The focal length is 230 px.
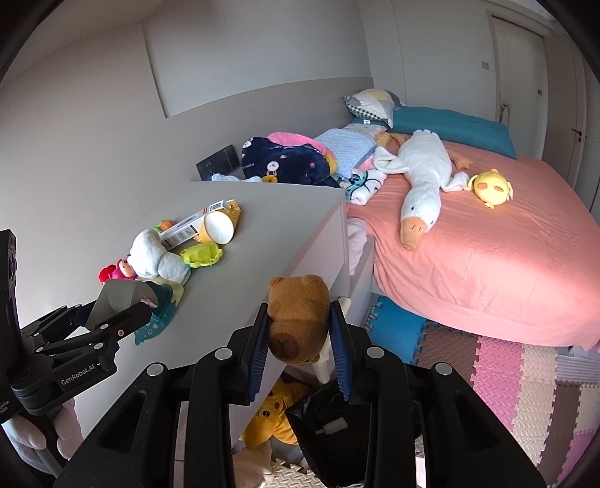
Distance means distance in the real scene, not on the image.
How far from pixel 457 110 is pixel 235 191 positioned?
2.824 m

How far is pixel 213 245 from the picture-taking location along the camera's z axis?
30.8cm

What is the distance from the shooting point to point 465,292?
685 mm

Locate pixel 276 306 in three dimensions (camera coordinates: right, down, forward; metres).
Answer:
(-0.012, 0.027, 0.113)

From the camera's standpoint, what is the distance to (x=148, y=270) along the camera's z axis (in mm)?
284

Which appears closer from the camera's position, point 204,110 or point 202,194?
point 202,194

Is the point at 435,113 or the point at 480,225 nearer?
the point at 480,225

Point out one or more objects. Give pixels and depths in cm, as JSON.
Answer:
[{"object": "black bag", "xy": [330, 432], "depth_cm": 63.2}, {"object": "pink bed", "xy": [488, 263], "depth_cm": 58.5}, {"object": "brown plush toy", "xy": [300, 315], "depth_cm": 10.8}, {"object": "goose plush", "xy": [424, 188], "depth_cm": 70.8}]

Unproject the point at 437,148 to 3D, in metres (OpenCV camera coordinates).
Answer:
(0.646, -0.488, 0.864)

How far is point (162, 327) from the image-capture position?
0.242 m

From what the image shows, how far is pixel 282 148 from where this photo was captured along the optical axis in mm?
680

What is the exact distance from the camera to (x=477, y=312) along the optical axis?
694mm

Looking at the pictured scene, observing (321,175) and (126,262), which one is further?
(321,175)

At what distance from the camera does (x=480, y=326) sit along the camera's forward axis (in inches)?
28.36

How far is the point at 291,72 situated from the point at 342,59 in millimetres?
871

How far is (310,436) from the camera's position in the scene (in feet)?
2.006

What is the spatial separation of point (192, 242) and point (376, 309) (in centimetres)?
91.2

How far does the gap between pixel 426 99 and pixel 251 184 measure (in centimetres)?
268.0
